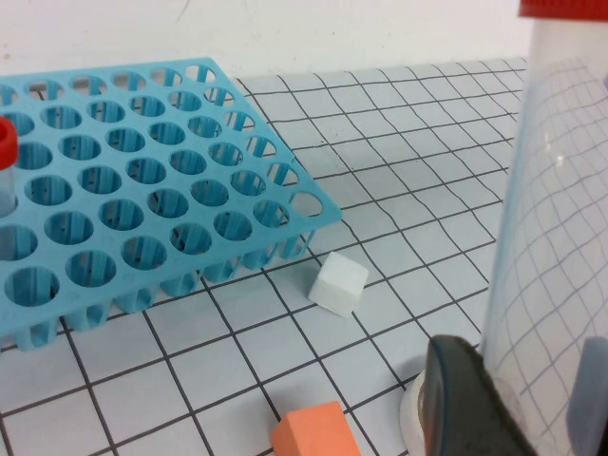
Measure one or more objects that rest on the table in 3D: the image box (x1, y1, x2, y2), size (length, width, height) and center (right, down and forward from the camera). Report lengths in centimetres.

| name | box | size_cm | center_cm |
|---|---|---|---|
| white cube | [308, 252, 369, 316] | [3.5, 3.2, 2.8] | [2.5, 4.5, 44.2] |

